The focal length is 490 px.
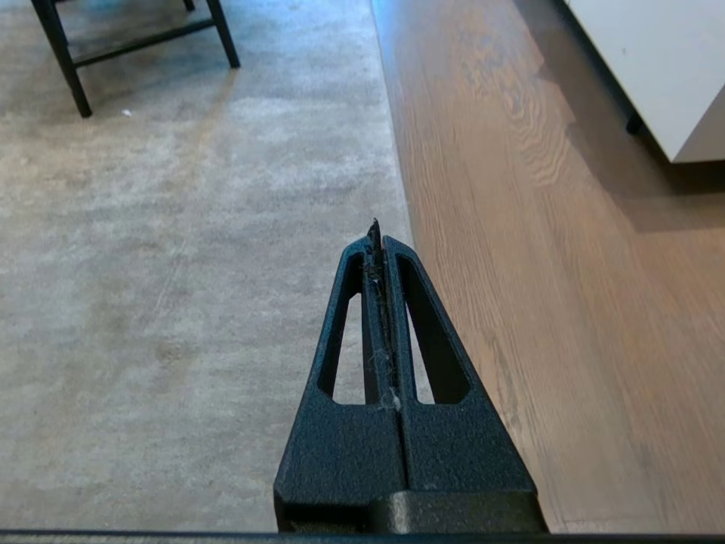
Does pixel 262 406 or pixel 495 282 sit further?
pixel 495 282

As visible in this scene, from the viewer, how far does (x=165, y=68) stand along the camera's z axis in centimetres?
128.6

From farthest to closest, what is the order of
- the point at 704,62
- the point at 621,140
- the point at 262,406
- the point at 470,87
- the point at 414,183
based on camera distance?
the point at 470,87
the point at 621,140
the point at 414,183
the point at 704,62
the point at 262,406

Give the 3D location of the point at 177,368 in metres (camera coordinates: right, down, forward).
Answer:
(-0.306, 0.160, 0.792)

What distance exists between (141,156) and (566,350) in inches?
37.73

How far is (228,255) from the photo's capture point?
926 millimetres

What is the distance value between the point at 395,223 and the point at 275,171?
29.5cm

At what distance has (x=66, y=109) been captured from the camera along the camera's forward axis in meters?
1.188

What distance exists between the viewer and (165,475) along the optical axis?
694 mm

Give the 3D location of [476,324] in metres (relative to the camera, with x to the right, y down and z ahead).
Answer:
(0.192, 0.091, 0.845)

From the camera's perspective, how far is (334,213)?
98.5 cm

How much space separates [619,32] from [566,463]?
34.44 inches

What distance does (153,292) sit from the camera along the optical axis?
878 mm

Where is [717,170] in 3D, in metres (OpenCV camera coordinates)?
(0.740, -0.212, 1.061)

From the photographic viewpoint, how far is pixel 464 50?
1.327 metres

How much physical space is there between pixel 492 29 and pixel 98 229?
1.150 m

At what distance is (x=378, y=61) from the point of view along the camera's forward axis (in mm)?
1296

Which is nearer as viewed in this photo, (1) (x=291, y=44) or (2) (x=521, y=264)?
(2) (x=521, y=264)

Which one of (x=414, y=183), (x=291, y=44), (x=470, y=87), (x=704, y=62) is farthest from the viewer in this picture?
(x=291, y=44)

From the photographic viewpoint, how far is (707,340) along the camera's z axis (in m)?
0.824

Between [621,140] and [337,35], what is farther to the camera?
[337,35]

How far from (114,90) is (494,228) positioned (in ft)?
3.317

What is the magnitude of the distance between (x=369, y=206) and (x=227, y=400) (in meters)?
0.468
